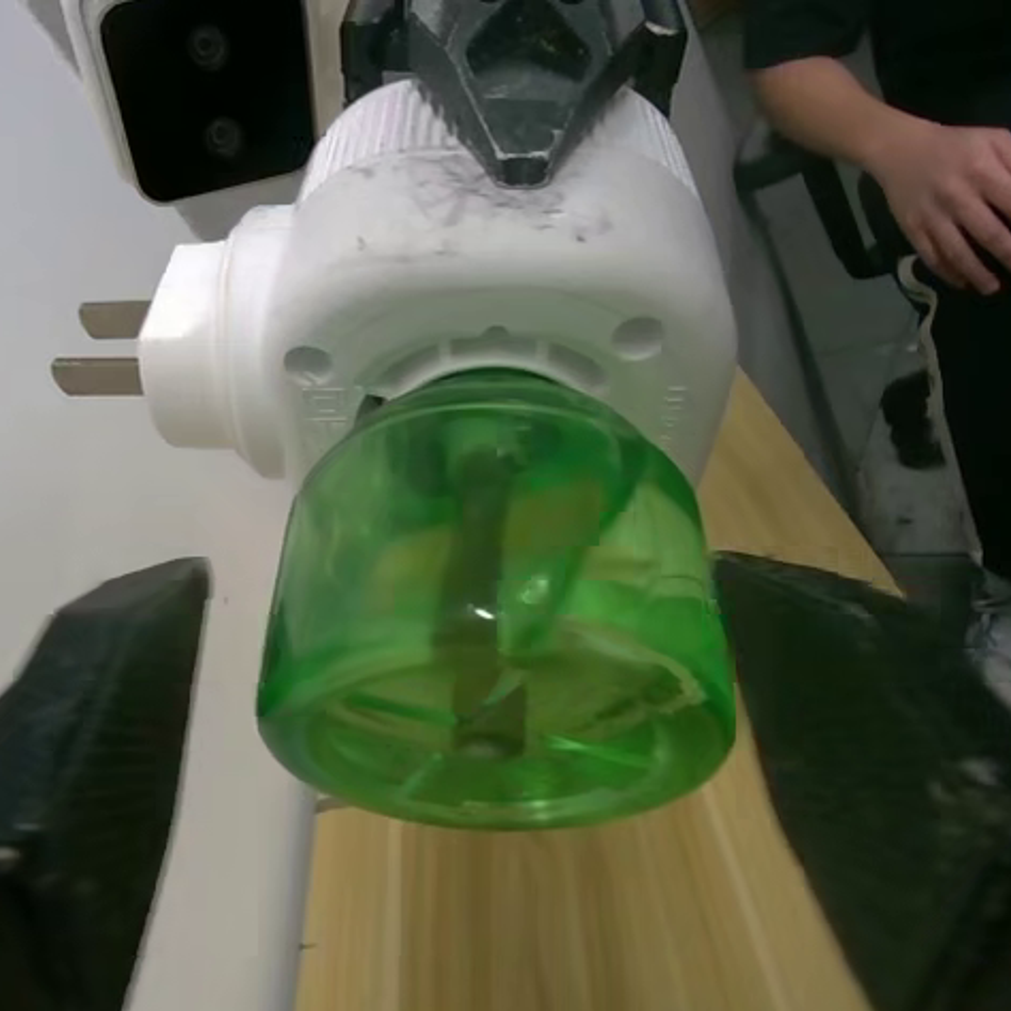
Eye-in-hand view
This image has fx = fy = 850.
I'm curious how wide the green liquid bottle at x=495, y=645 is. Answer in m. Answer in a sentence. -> I'd put it at 0.045 m.
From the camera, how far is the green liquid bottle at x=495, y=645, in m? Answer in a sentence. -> The depth is 0.078 m.
